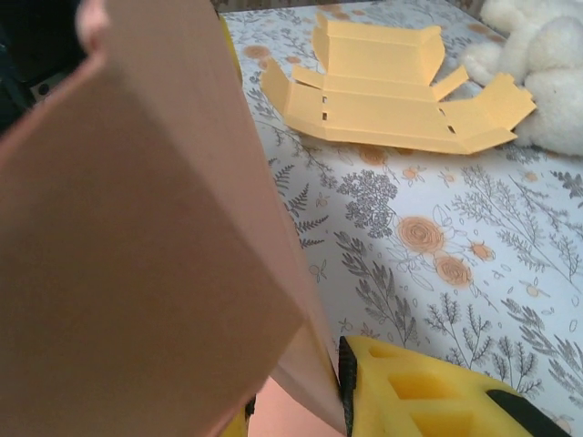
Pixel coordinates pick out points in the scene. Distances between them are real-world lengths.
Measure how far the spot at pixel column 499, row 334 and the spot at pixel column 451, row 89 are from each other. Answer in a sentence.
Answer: That's roughly 12.3 inches.
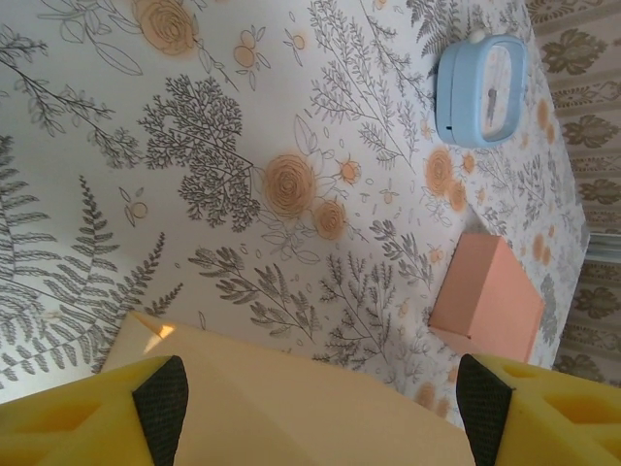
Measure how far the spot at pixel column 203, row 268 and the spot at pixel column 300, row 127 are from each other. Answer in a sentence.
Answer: That's roughly 4.2 inches.
